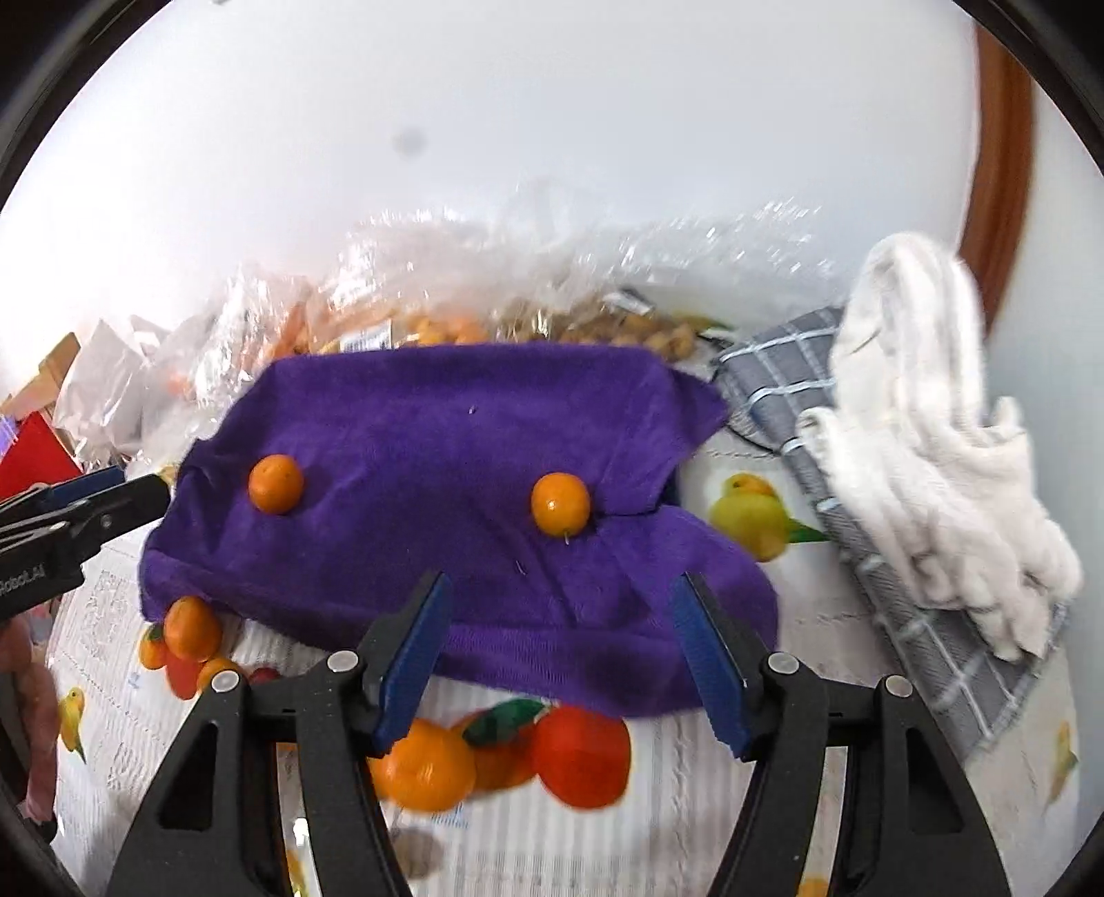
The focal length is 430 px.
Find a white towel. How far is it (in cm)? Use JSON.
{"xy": [898, 459], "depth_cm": 17.6}
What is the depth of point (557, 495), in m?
0.21
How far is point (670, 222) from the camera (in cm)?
24.8
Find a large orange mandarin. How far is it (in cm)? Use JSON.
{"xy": [557, 502], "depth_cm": 20.8}
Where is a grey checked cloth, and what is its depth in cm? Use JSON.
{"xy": [776, 375], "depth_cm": 25.7}
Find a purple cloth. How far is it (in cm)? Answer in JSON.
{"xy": [423, 452], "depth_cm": 26.8}
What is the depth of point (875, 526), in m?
0.18
